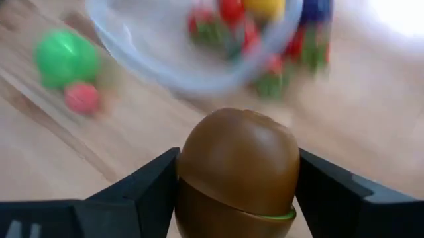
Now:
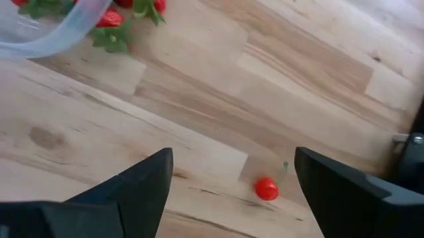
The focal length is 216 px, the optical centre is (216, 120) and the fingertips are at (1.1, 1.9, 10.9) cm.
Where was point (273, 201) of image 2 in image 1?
out of view
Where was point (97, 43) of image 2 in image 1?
[251, 86]
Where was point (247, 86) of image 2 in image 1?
out of view
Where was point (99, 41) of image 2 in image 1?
[254, 83]
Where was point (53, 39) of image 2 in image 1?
[219, 77]
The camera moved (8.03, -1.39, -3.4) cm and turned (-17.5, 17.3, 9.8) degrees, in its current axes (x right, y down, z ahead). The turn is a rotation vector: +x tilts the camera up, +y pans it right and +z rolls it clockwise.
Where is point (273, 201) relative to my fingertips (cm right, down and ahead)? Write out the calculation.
In image 1: out of view, so can't triangulate
Estimated depth ≈ 25.6 cm
Right of the camera = (x - centre x) * depth / focal length = (273 - 216) * 25.6 / 216 = 6.8 cm
Down from the camera = (y - centre y) * depth / focal length = (201 - 120) * 25.6 / 216 = 9.6 cm
Offset = (right, down, depth) - fingertips = (6.8, 9.6, 25.6) - (1.1, 1.9, 10.9) = (5.7, 7.7, 14.7) cm
Would the fingertips close on that exact spot? no
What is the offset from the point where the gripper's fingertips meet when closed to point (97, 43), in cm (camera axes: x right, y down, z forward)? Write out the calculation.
In image 1: (251, 86)
Lens distortion: small
Without the rotation = (251, 86) rotated by (17.5, -17.3, -9.8) degrees = (172, 12)
Disparity in x = 172 - 97 = 75 px
Pixels from centre = 172 - 216 = -44 px
Depth = (focal length * move right - pixels from centre * move ahead) / disparity = (216 * 8.03 - (-44) * (-3.4)) / 75 = (1734.48 - 149.6) / 75 = 1584.88 / 75 = 21.1 cm
Right of the camera = (x - centre x) * depth / focal length = (97 - 216) * 21.1 / 216 = -11.6 cm
Down from the camera = (y - centre y) * depth / focal length = (43 - 120) * 21.1 / 216 = -7.5 cm
Offset = (right, down, depth) - fingertips = (-11.6, -7.5, 21.1) - (1.1, 1.9, 10.9) = (-12.7, -9.4, 10.2) cm
Would the fingertips close on that exact spot? no
